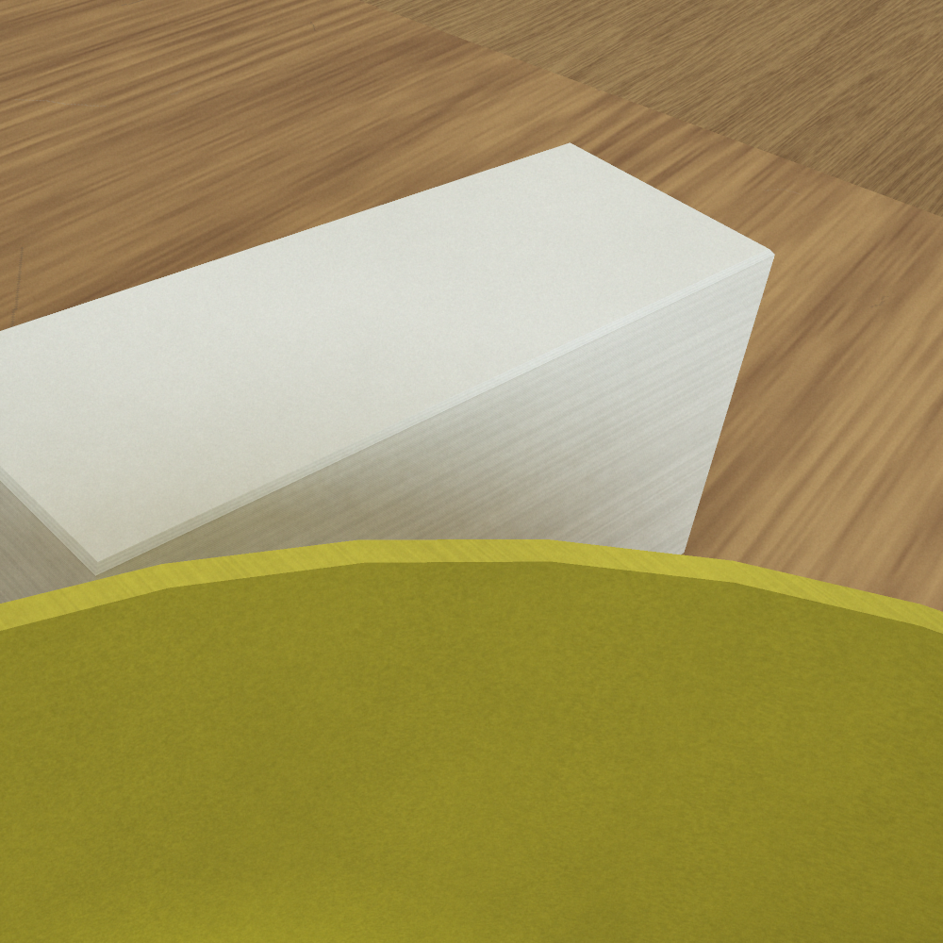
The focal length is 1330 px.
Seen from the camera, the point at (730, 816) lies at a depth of one hundred thirty-nine millimetres.
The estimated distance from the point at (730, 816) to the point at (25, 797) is seventy millimetres.
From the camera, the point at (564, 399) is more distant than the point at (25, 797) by one hundred six millimetres.
